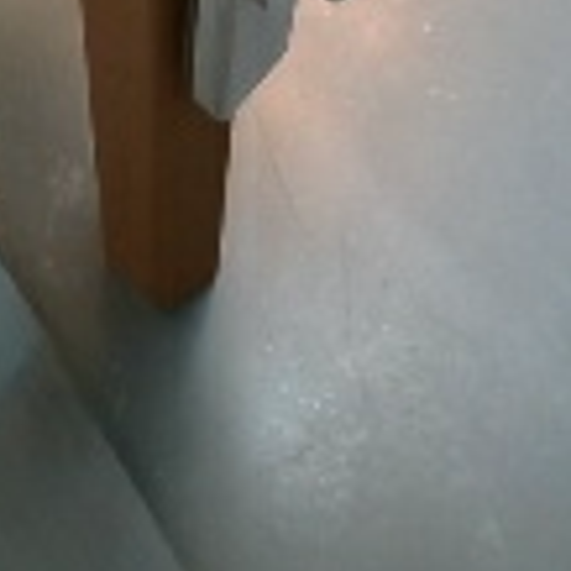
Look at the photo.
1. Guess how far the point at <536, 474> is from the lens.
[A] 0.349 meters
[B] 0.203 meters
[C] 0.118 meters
B
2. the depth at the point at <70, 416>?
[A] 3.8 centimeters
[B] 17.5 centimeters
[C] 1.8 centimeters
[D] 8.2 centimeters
B
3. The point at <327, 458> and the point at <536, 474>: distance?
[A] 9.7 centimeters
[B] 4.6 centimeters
B
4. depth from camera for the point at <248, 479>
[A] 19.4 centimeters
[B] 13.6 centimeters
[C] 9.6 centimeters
A
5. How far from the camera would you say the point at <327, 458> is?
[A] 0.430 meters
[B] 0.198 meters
B
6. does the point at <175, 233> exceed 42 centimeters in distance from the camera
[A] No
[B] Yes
A
